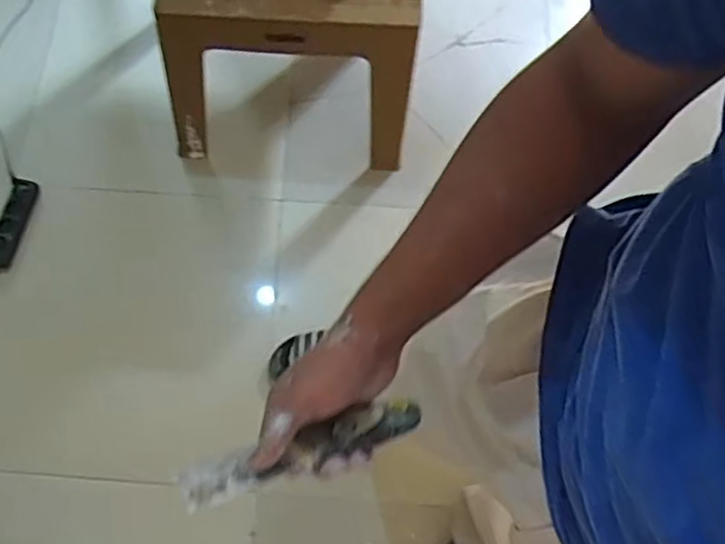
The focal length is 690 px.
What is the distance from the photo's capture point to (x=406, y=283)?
476mm

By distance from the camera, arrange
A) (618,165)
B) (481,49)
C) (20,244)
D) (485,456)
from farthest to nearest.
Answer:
(481,49) > (20,244) > (485,456) > (618,165)

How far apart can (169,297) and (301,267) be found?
0.961 ft

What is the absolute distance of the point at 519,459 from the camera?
582 mm

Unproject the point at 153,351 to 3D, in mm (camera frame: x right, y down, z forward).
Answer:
(-449, 170, 1451)

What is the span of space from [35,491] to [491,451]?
1.030 m

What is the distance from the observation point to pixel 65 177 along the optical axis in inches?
55.99

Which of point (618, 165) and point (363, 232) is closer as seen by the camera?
point (618, 165)

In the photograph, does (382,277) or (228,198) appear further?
(228,198)

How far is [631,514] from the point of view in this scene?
0.366 metres

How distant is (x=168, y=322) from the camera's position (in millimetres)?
1466

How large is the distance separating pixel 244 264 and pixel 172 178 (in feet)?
0.813

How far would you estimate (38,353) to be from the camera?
4.525 feet

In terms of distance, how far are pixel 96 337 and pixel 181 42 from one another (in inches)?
25.78

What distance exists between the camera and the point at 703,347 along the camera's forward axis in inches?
12.44

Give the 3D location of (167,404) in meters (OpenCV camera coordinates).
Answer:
(-0.410, 0.276, 1.424)

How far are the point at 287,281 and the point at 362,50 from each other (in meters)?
0.518

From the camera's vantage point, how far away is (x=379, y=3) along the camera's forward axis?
1182 mm

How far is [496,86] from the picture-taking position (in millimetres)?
1741

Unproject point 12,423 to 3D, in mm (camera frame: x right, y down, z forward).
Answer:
(-696, 301, 1321)

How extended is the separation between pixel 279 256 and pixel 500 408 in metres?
0.954

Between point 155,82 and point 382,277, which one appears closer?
point 382,277

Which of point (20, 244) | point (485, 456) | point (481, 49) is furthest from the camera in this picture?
point (481, 49)
